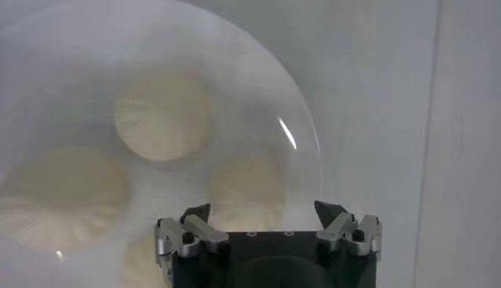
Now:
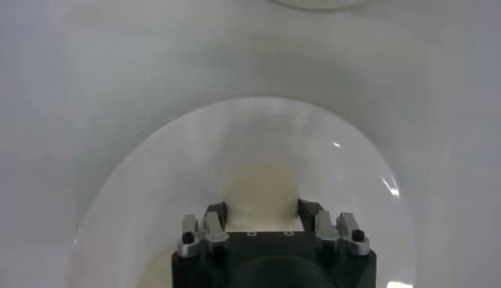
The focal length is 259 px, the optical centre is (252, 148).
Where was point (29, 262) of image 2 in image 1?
out of view
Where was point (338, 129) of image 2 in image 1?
[259, 51]
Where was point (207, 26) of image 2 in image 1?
out of view
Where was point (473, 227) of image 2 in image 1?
[385, 175]
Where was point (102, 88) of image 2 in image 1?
out of view
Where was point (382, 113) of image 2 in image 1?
[307, 52]
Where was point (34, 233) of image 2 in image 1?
out of view
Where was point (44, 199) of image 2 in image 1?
out of view
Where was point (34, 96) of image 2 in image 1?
out of view
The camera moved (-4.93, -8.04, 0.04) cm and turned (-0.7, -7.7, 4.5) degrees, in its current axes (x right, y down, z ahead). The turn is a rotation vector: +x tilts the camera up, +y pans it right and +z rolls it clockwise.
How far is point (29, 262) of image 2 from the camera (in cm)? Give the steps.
Same point in image 1: out of view, so can't triangulate
Depth by eye ≈ 20.4 cm
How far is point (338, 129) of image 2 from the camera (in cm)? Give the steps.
Same point in image 1: (259, 51)
Lens distortion: small
Without the rotation = (259, 51) rotated by (0.7, 7.7, -4.5) degrees = (286, 45)
Disparity in y = 45 − 129 = -84 px
Pixels from centre = 45 − 148 = -103 px
Depth = (focal length × move down − pixels from centre × move ahead) / disparity = (259 × (-8.04) − (-103) × 0.04) / (-84) = (-2082.36 − (-4.12)) / (-84) = -2078.24 / (-84) = 24.7 cm
